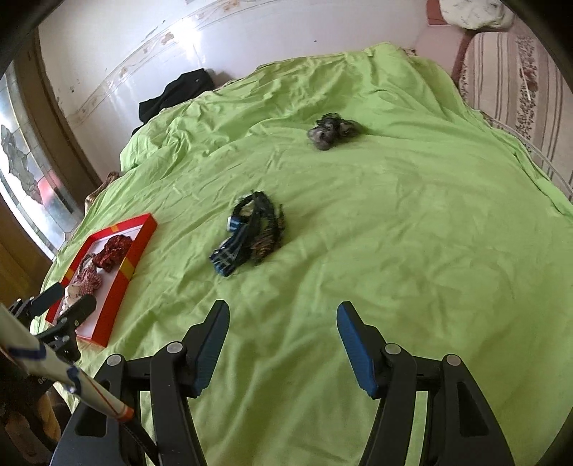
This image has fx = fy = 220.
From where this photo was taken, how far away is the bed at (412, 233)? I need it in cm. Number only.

21.2

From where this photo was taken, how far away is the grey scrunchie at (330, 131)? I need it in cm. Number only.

37.7

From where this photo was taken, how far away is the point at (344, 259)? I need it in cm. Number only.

22.0

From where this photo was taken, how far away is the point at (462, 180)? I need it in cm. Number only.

22.9

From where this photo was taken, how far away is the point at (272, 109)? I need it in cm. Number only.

48.2

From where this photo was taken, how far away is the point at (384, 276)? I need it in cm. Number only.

19.3

